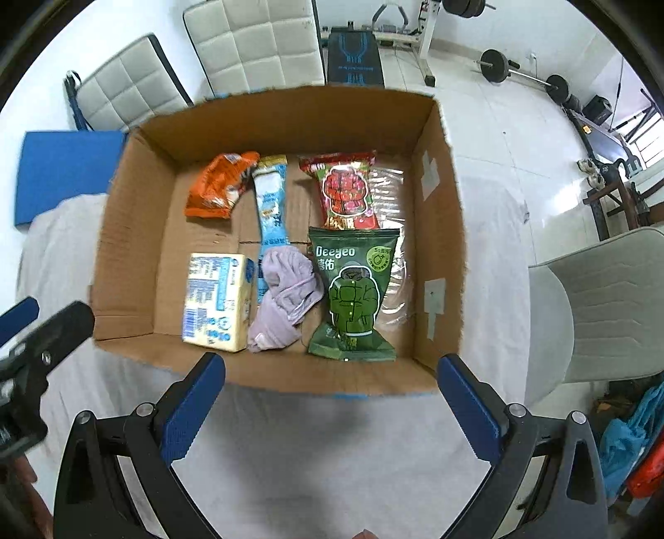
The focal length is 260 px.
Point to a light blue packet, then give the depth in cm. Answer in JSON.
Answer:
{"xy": [272, 199], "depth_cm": 25.3}

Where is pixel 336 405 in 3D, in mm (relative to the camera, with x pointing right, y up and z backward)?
(6, -133, -252)

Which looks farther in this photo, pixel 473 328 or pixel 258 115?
pixel 473 328

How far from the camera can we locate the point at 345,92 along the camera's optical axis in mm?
185

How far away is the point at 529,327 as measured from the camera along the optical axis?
255mm

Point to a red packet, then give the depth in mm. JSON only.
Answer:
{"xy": [347, 191], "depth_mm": 245}

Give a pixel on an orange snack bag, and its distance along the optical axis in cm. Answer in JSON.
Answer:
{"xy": [220, 187], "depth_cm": 25.2}

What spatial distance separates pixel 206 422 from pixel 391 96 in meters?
0.405

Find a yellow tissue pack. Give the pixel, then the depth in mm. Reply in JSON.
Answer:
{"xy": [216, 294], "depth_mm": 220}

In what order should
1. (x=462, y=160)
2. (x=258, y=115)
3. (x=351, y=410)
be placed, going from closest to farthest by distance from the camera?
1. (x=258, y=115)
2. (x=351, y=410)
3. (x=462, y=160)

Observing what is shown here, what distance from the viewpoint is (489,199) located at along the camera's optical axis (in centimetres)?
27.6

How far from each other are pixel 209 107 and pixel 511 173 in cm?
142.1

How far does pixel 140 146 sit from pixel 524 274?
0.504 m

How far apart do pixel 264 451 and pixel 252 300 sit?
180 mm

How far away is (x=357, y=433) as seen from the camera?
24.6 cm

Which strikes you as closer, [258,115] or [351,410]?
[258,115]

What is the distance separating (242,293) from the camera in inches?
9.04

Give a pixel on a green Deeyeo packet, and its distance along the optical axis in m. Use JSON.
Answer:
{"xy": [353, 290], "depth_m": 0.211}

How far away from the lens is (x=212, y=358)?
100 mm

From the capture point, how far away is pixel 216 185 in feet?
0.800

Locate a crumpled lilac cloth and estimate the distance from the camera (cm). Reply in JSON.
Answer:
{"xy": [286, 294], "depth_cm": 22.3}

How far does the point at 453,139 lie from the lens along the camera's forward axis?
105.9 cm

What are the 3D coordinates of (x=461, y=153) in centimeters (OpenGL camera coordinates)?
(65.4, 64.1, -104.2)
